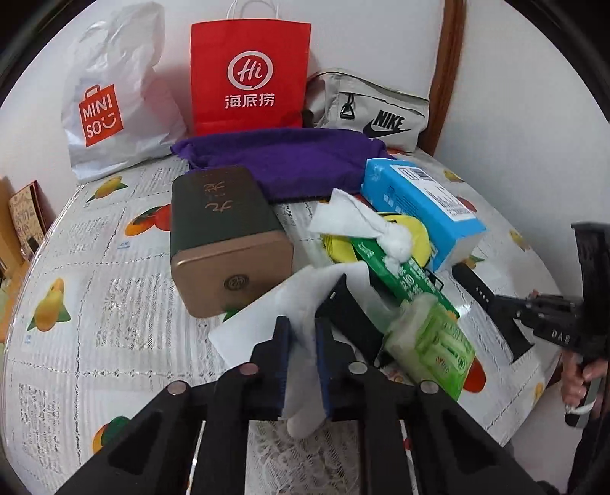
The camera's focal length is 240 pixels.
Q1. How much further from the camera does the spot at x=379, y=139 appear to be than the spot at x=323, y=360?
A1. 39.1 centimetres

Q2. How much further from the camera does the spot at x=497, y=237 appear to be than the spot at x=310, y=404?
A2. 19.3 centimetres

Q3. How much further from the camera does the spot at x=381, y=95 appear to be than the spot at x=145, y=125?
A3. 13.8 centimetres

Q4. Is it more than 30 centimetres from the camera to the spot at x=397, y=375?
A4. no

